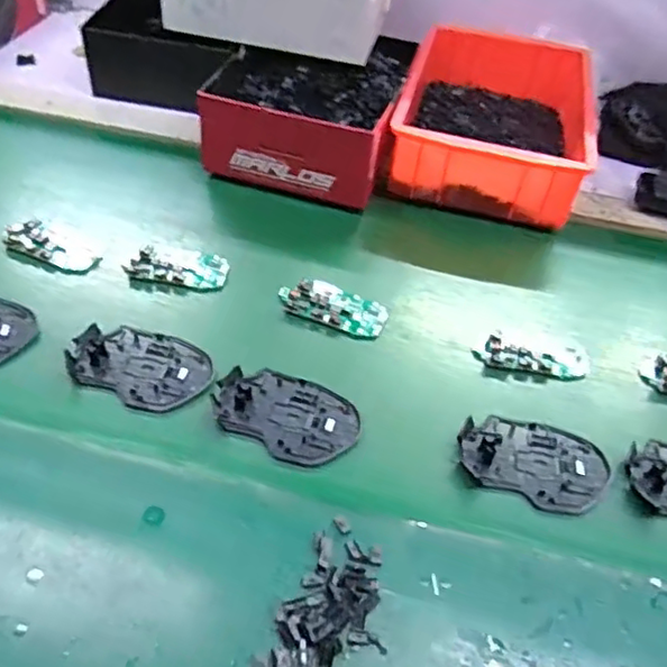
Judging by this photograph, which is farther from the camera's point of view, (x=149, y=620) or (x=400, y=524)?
(x=400, y=524)

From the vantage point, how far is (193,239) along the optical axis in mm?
682

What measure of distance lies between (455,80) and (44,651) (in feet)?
2.618

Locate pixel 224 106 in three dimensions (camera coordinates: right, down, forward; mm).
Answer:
(-112, -233, 690)

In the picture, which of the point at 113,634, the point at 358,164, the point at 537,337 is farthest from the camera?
the point at 358,164

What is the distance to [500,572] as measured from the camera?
45.8 centimetres

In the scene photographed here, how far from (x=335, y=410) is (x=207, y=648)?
200 mm

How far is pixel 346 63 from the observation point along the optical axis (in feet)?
2.428

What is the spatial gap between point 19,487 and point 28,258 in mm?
250

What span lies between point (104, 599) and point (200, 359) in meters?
0.205

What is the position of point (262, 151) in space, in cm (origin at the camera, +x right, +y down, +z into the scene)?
(-7.5, -19.2, 70.8)

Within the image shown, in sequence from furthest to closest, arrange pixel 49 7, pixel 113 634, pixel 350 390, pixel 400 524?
1. pixel 49 7
2. pixel 350 390
3. pixel 400 524
4. pixel 113 634

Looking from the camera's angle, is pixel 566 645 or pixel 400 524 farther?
pixel 400 524

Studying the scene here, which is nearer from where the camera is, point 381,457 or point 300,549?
point 300,549

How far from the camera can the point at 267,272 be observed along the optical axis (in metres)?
0.657

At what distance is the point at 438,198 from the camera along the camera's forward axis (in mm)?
723

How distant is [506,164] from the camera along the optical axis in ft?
2.204

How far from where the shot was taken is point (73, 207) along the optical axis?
2.373 ft

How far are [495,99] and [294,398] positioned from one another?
54.8 centimetres

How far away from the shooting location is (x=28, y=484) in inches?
18.77

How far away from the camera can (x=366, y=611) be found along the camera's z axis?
1.415 feet

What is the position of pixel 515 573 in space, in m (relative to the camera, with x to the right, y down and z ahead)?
(0.124, 0.163, 0.458)

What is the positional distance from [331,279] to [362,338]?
0.267ft
